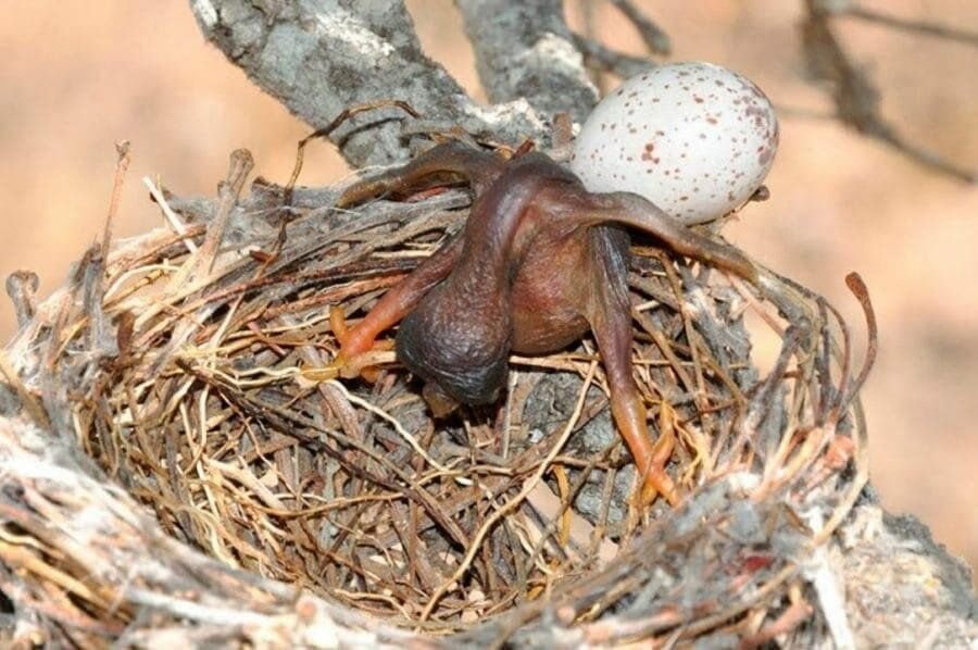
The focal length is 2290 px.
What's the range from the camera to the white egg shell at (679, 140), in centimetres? The depth is 24.7 cm.
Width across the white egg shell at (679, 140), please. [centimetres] 1.7 cm
